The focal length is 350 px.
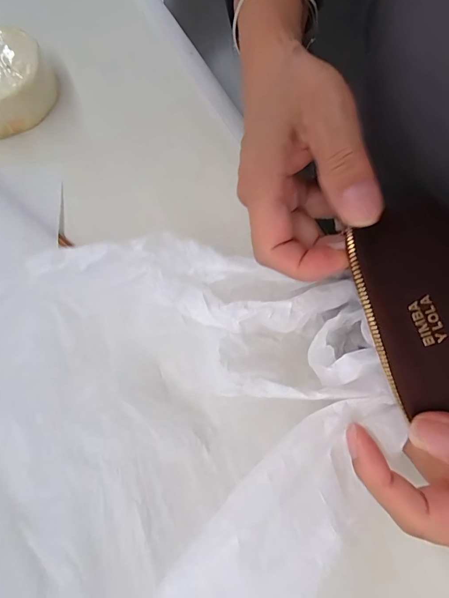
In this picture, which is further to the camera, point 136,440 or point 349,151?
point 136,440

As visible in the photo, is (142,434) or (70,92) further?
(70,92)

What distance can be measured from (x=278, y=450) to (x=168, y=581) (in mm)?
66

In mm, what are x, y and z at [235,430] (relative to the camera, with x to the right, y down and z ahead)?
(6, 74, 213)

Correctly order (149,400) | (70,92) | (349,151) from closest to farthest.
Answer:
(349,151) → (149,400) → (70,92)

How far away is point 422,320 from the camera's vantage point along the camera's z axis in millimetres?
170

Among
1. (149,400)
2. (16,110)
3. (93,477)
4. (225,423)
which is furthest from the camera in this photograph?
(16,110)

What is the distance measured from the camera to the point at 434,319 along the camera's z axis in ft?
0.56

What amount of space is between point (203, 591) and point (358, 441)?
8.4cm

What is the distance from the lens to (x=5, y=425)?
0.16 m

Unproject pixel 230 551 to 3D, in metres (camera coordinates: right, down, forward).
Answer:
(0.001, 0.095, 0.147)

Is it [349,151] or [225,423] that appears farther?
[225,423]

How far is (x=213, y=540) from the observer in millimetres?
150

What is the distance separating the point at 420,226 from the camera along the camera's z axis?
17.8cm

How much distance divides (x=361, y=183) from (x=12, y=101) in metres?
0.28

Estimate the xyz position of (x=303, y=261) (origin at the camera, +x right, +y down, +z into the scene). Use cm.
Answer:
(3.7, -1.9, 16.9)

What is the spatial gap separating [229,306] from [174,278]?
0.110 feet

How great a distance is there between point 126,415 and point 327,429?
0.10m

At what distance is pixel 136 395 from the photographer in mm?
190

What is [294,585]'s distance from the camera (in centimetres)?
15.2

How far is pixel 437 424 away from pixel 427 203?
10.1cm

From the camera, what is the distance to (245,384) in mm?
183

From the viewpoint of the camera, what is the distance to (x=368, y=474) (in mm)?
162
